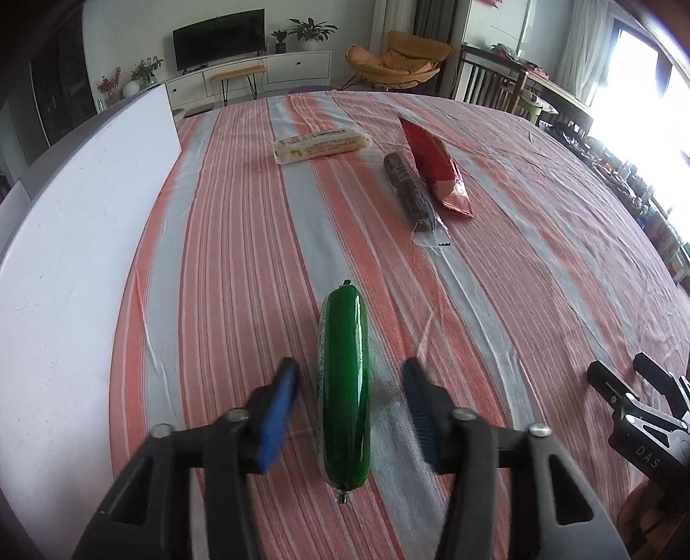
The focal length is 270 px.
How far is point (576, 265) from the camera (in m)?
0.191
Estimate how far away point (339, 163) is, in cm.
23.3
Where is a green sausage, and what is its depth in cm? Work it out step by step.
Location: (343, 343)
Opposite edges: (319, 391), (369, 391)
Size in pixels = 369 - 319 = 50 px
True size ≈ 2.0 cm
Distance = focal length · true size / size in pixels = 270 · 2.0 / 50 = 10.8 cm
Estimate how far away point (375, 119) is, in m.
0.309
